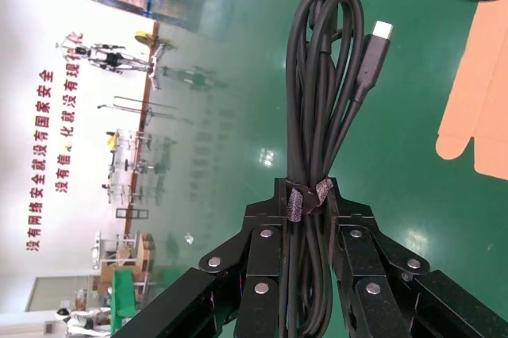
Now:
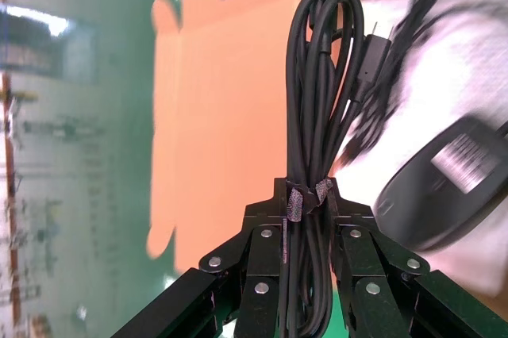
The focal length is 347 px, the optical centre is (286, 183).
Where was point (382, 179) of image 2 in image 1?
out of view
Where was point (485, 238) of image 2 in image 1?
out of view
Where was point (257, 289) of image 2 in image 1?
on the gripper
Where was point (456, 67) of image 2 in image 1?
out of view
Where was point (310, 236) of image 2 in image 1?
moved
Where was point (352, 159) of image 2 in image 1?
out of view
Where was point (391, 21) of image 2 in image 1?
out of view
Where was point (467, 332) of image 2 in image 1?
on the gripper
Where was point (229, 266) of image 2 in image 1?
on the gripper
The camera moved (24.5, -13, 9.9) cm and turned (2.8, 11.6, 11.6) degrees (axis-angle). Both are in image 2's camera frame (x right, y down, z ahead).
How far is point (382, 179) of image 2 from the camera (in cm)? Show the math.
Same point in image 1: out of view, so can't triangulate
Depth ≈ 27.4 cm
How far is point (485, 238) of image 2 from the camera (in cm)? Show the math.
Same point in image 1: out of view, so can't triangulate
Depth ≈ 22.5 cm
